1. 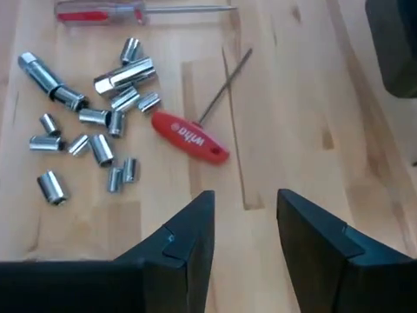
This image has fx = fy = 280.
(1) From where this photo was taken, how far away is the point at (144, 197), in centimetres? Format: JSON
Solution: {"value_cm": 25.0}
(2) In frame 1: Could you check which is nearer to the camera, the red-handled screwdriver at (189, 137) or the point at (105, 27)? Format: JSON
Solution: {"value": "red-handled screwdriver at (189, 137)"}
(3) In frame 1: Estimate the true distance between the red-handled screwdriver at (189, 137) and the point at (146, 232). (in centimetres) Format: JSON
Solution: {"value_cm": 8.8}
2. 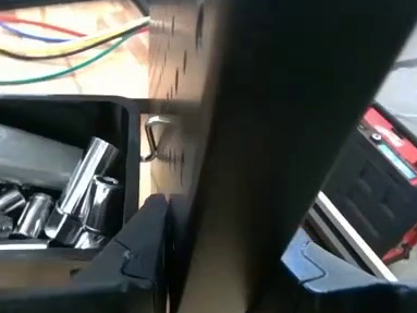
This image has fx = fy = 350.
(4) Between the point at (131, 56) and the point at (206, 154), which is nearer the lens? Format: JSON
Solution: {"value": "point at (206, 154)"}
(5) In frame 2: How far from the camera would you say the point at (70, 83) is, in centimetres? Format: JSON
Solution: {"value_cm": 41.2}
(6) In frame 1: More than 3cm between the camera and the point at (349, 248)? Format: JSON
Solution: {"value": true}
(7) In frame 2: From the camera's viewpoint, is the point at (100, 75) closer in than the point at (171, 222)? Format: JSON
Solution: {"value": false}
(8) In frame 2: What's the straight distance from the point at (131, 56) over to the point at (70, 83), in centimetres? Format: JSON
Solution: {"value_cm": 9.4}
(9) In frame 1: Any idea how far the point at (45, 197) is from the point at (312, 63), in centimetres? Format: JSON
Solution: {"value_cm": 27.3}
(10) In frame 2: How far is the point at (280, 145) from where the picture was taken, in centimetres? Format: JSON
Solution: {"value_cm": 4.9}
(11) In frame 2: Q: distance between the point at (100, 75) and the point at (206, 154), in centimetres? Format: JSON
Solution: {"value_cm": 41.5}
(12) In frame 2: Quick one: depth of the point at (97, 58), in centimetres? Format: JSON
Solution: {"value_cm": 44.9}
